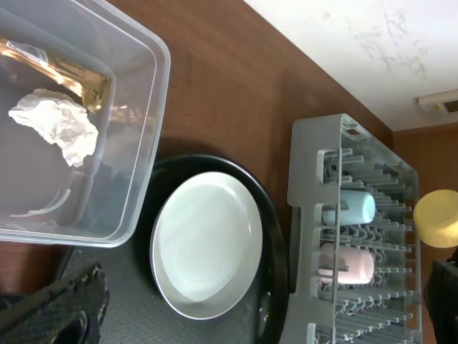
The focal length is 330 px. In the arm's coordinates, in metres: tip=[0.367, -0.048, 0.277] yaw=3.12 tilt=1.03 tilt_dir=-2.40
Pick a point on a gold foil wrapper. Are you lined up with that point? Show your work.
Gold foil wrapper: pixel (85, 82)
Where the gripper would land if lowered straight down: (42, 244)
Error right in the image: about 0.035 m
Error up in the image: about 0.147 m
Image right, in the arm's axes = (cos(yaw), sin(yaw)) = (cos(3.12), sin(3.12)) = (-1.000, 0.022)
Image up, in the arm's axes = (-sin(yaw), cos(yaw)) = (-0.022, -1.000)
Move = error right * image right + error up * image up = 0.035 * (-1.000, 0.022) + 0.147 * (-0.022, -1.000) = (-0.038, -0.146) m
Target = tip + move = (0.367, -0.048) + (-0.038, -0.146) = (0.329, -0.194) m
Distance to move = sqrt((-0.038)^2 + (-0.146)^2) = 0.151 m
Lined up (within 0.02 m)? 0.151 >= 0.02, so no
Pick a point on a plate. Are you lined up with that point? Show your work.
Plate: pixel (205, 234)
Where the gripper would land if lowered straight down: (42, 244)
Error right in the image: about 0.219 m
Error up in the image: about 0.000 m
Image right, in the arm's axes = (cos(yaw), sin(yaw)) = (cos(3.12), sin(3.12)) = (-1.000, 0.022)
Image up, in the arm's axes = (-sin(yaw), cos(yaw)) = (-0.022, -1.000)
Move = error right * image right + error up * image up = 0.219 * (-1.000, 0.022) + 0.000 * (-0.022, -1.000) = (-0.219, 0.005) m
Target = tip + move = (0.367, -0.048) + (-0.219, 0.005) = (0.148, -0.043) m
Distance to move = sqrt((-0.219)^2 + 0.005^2) = 0.219 m
Lined up (within 0.02 m)? 0.219 >= 0.02, so no
